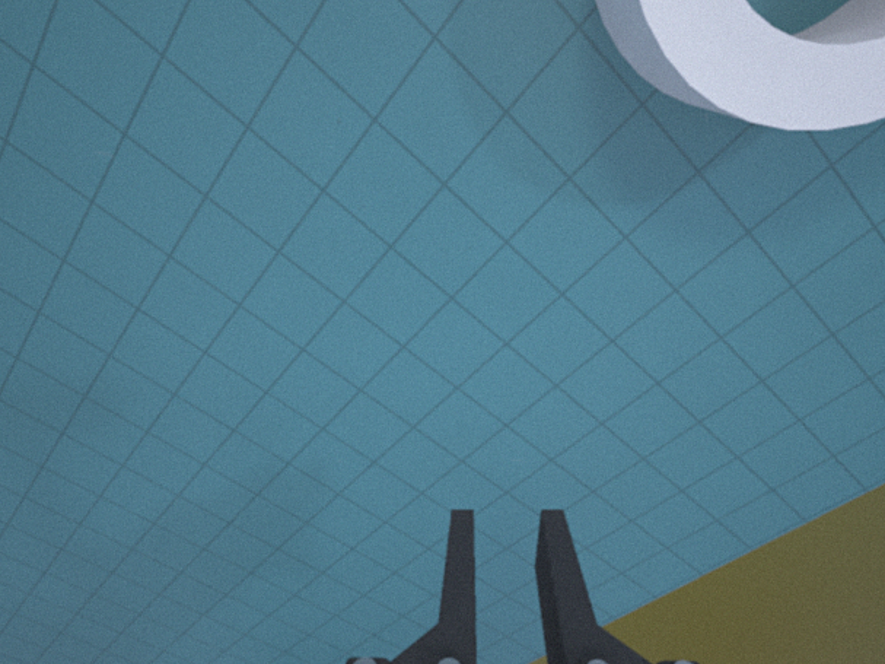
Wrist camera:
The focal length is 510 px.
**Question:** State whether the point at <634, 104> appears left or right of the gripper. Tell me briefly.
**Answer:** Pretty sure it's right.

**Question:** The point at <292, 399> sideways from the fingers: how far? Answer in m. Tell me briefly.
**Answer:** About 0.094 meters to the left, I think.

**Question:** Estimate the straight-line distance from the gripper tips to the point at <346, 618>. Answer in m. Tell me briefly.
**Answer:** About 0.264 meters from the point at <346, 618>.

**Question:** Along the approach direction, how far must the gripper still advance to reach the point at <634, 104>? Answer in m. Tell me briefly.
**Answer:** Roughly 0.111 meters ahead of the tips.

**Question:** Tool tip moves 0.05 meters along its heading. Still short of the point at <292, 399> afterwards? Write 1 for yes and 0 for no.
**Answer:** 1

